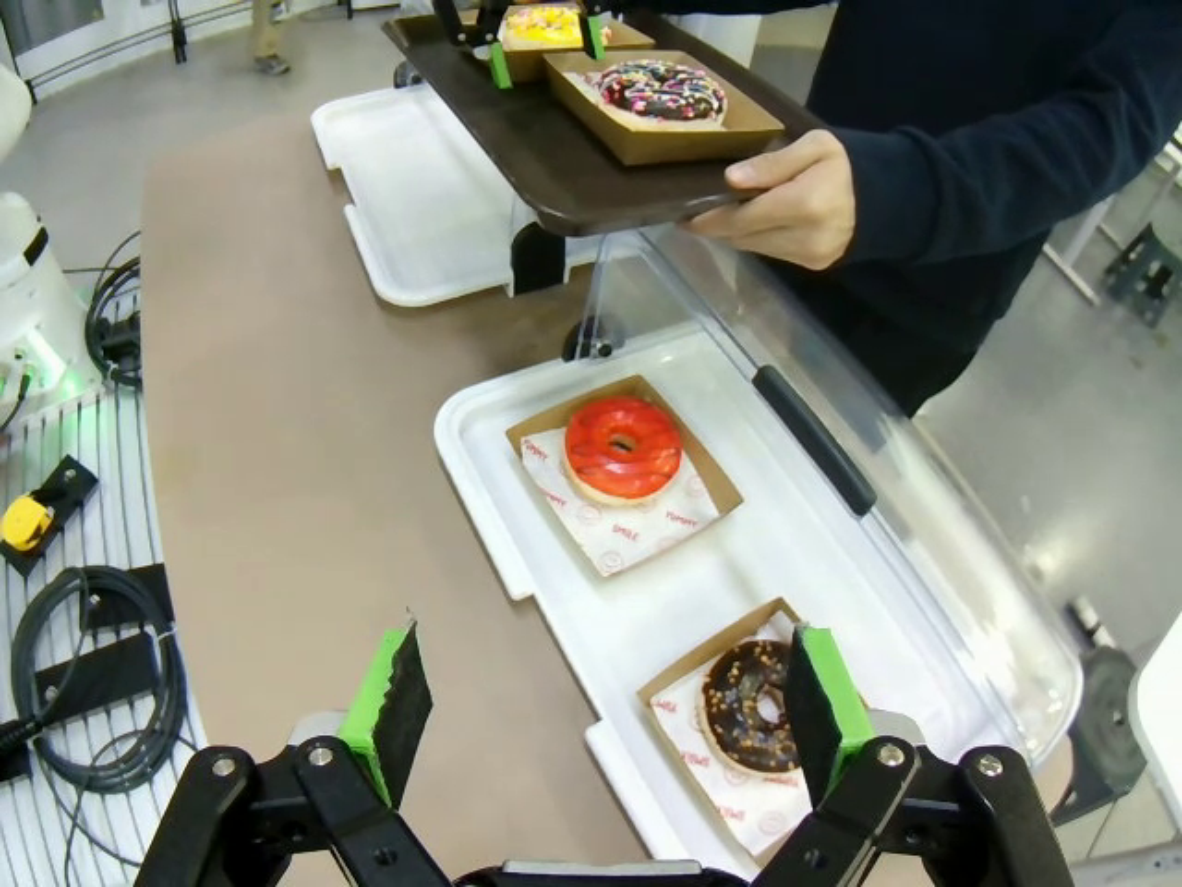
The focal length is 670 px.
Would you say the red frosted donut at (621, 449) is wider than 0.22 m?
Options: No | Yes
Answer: No
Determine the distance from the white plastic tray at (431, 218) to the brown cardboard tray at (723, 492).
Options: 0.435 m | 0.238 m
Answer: 0.435 m
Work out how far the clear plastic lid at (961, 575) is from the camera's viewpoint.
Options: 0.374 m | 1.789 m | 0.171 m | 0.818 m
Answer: 0.374 m
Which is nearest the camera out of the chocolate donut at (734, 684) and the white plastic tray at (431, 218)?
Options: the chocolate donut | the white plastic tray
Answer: the chocolate donut
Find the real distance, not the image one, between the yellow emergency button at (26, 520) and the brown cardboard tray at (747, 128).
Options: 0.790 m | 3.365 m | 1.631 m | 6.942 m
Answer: 0.790 m
